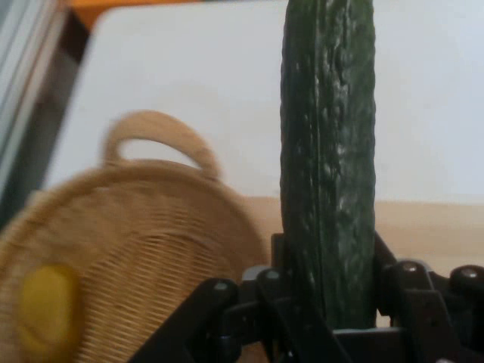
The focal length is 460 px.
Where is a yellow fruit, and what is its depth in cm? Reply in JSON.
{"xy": [47, 305], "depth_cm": 38.6}
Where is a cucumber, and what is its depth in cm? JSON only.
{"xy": [329, 159], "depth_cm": 14.4}
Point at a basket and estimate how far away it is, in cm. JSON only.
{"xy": [144, 242], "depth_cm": 42.3}
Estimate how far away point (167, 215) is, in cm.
42.0
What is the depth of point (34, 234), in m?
0.418
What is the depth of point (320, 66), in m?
0.143
